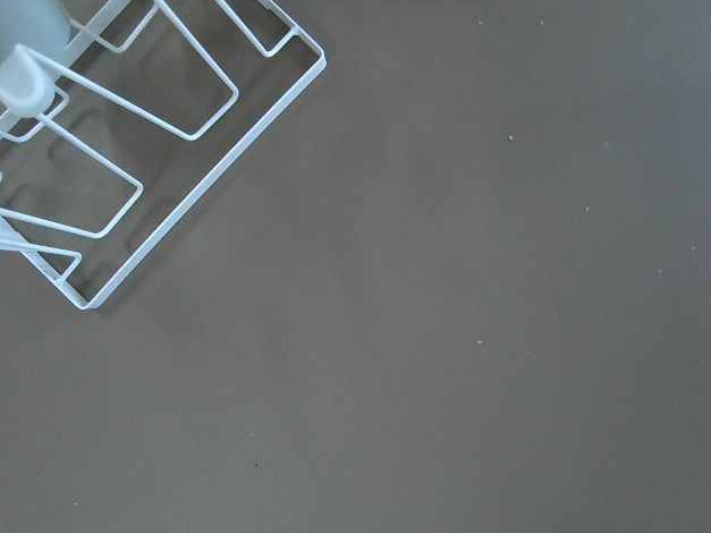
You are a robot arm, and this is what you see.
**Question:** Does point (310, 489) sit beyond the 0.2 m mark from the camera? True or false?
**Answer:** true

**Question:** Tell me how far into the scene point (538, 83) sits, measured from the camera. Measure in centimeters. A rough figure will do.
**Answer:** Looking through the camera, point (538, 83) is about 34 cm away.

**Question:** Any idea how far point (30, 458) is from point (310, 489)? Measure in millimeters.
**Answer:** The vector from point (30, 458) to point (310, 489) has a length of 188 mm.

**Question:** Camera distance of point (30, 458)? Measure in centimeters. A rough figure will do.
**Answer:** In this image, the depth of point (30, 458) is roughly 35 cm.

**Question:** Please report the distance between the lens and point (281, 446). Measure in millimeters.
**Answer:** From where the picture was taken, point (281, 446) is about 340 mm away.

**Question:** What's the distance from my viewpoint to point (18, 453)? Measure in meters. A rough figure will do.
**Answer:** The depth of point (18, 453) is 0.35 m.

